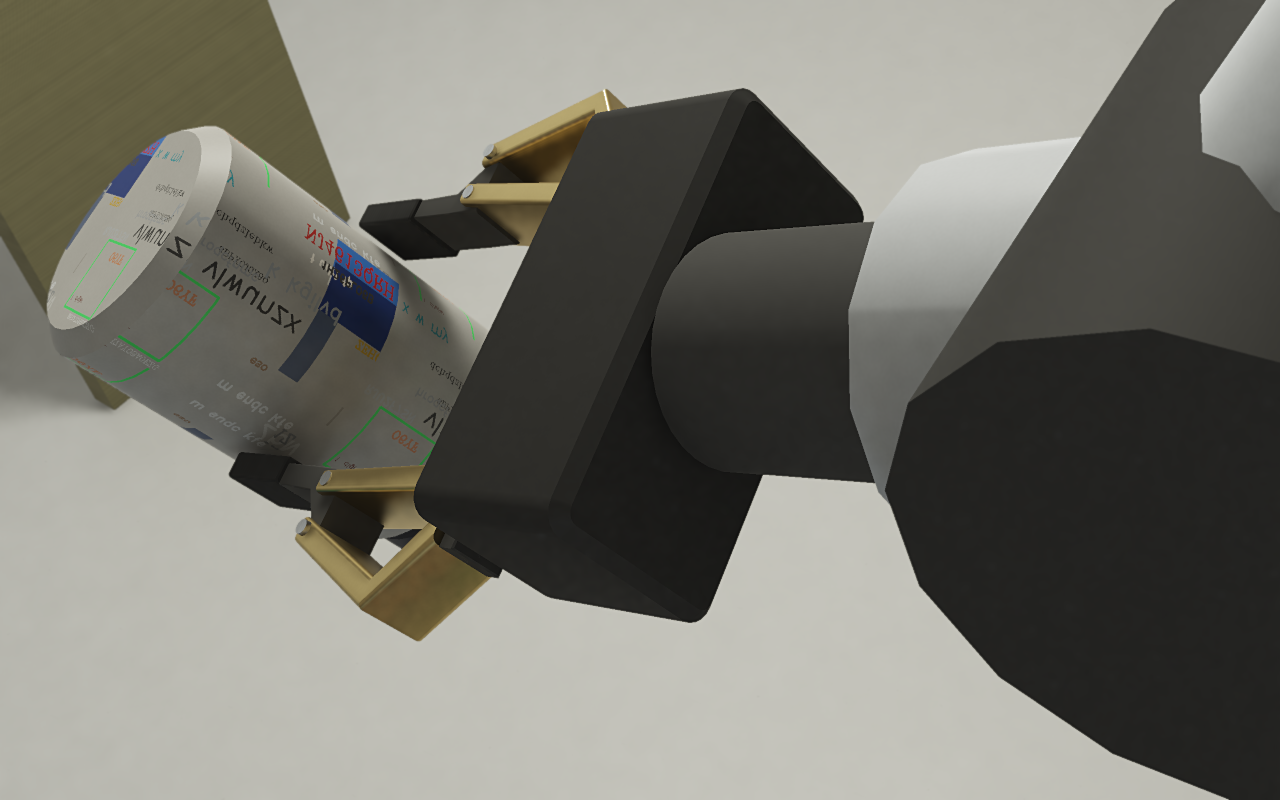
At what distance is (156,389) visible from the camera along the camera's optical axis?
0.467 meters

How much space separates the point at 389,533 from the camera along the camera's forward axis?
52.4 cm

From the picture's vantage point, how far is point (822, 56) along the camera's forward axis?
2.807 meters

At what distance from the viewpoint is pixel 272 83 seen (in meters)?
2.468

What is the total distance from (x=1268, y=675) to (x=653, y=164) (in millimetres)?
195

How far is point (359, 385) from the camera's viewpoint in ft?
1.587

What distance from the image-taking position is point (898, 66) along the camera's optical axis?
2.747m

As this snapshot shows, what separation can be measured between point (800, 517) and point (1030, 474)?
184.4 cm

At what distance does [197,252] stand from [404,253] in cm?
8.9

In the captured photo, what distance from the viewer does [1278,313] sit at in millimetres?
209

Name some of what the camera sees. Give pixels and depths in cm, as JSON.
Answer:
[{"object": "jar", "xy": [257, 314], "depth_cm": 46.0}]

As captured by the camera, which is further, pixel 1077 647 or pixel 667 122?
pixel 667 122

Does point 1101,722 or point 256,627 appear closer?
point 1101,722

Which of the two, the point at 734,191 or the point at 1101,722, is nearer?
the point at 1101,722

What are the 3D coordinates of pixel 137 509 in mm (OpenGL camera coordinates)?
(-724, -158, -2297)

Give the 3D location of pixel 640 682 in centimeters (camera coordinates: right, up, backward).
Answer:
(0.1, -34.3, -193.6)

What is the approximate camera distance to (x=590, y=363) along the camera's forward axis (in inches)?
14.18

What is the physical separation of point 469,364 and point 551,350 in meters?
0.144
